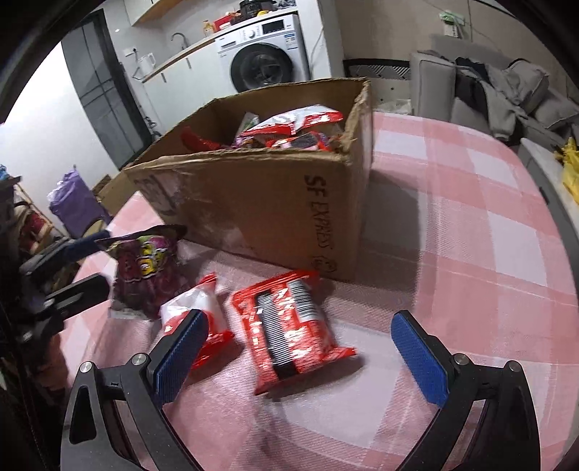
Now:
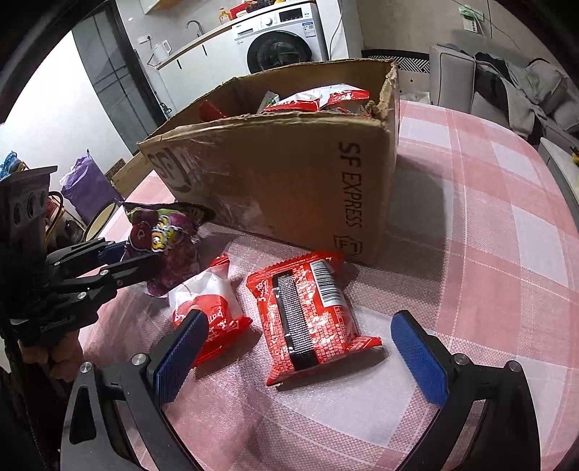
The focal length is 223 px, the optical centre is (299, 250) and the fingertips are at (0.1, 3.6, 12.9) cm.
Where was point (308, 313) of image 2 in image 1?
[287, 328]
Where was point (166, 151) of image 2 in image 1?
[151, 178]
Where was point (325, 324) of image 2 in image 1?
[303, 337]
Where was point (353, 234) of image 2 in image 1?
[326, 255]
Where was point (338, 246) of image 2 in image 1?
[313, 264]
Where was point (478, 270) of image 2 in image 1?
[452, 278]
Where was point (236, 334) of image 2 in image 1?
[221, 347]
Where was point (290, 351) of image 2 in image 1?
[273, 362]
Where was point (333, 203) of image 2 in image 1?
[305, 228]
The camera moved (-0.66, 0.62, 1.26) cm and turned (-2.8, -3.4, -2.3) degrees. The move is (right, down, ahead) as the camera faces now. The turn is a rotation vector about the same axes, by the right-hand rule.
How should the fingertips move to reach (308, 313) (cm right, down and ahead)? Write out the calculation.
Same point in image 1: (287, 328)
Lens distortion: small
Corrected for the turn = (287, 328) rotated by (2.8, 3.4, 2.3) degrees = (297, 316)
Shift in x = 297 - 308 = -11 px
Pixels from centre = 297 - 299 = -2 px
Depth = (focal length * move right - pixels from centre * move ahead) / shift = (223 * (-0.66) - (-2) * 1.26) / (-11) = (-147.18 - (-2.52)) / (-11) = -144.66 / (-11) = 13.2 cm
Right of the camera = (x - centre x) * depth / focal length = (308 - 299) * 13.2 / 223 = 0.5 cm
Down from the camera = (y - centre y) * depth / focal length = (313 - 250) * 13.2 / 223 = 3.7 cm
From the fingertips = (right, down, depth) - fingertips = (0.5, 3.7, 13.2) - (0.1, 3.6, 12.9) = (0.4, 0.1, 0.3) cm
Between the fingers? yes
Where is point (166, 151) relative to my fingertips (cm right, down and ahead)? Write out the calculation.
Same point in image 1: (151, 178)
Lens distortion: too large to triangulate
Depth by eye: about 14.5 cm
Right of the camera: about -10.9 cm
Down from the camera: about -8.0 cm
From the fingertips = (right, down, depth) - fingertips = (-10.9, -8.0, 14.5) - (0.1, 3.6, 12.9) = (-11.0, -11.6, 1.6) cm
Between the fingers? no
